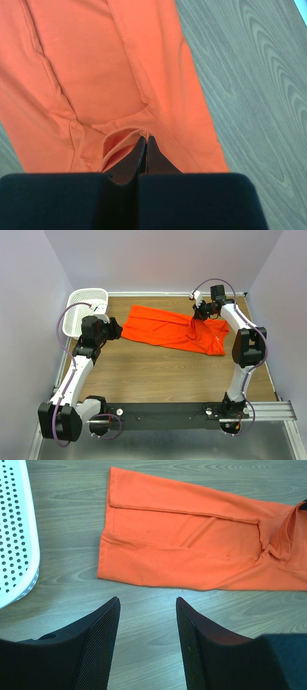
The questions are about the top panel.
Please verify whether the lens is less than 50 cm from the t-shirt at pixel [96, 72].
yes
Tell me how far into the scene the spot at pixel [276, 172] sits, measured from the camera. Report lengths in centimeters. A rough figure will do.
27
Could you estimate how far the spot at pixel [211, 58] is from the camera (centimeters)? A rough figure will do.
25
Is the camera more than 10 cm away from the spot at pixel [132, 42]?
yes
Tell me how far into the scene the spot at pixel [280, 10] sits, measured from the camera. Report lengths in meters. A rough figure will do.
0.26
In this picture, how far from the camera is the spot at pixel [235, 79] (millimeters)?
257
